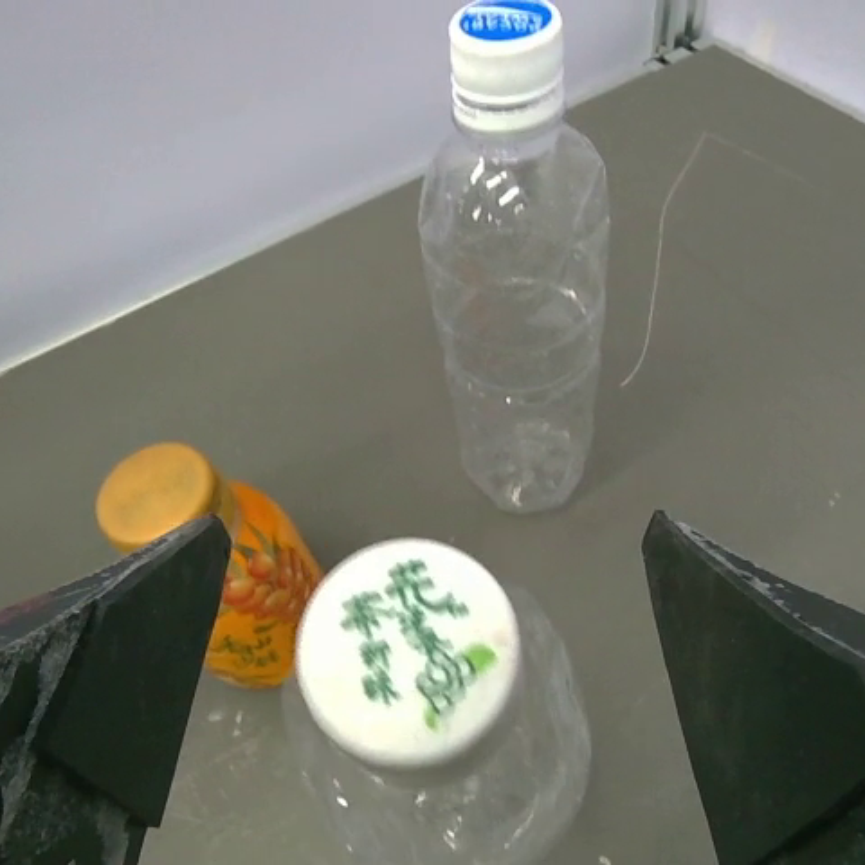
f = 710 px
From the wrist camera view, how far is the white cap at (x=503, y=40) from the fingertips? Around 12 cm
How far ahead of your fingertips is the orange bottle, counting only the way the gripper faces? Around 5 cm
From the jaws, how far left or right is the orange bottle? 9 cm left
